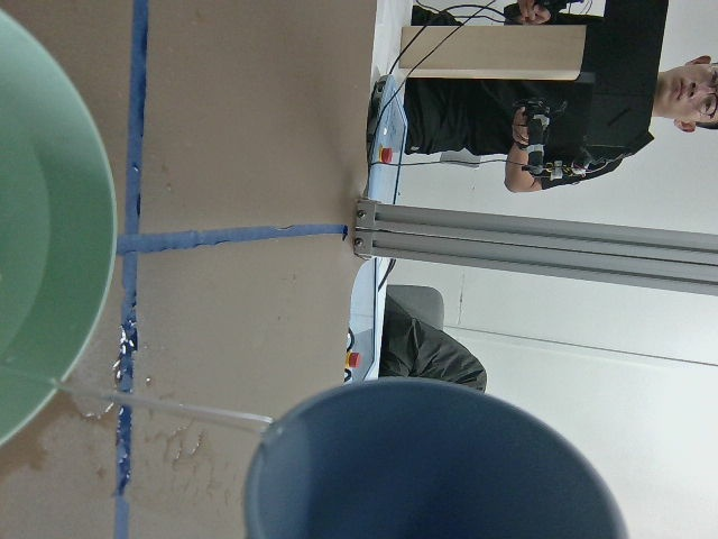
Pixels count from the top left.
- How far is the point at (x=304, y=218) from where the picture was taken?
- The point at (x=304, y=218) sits about 18.3 inches away.
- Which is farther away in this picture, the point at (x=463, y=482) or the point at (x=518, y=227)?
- Probably the point at (x=518, y=227).
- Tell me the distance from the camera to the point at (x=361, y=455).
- That's 6.9 inches.
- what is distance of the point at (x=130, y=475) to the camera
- Close to 10.7 inches.
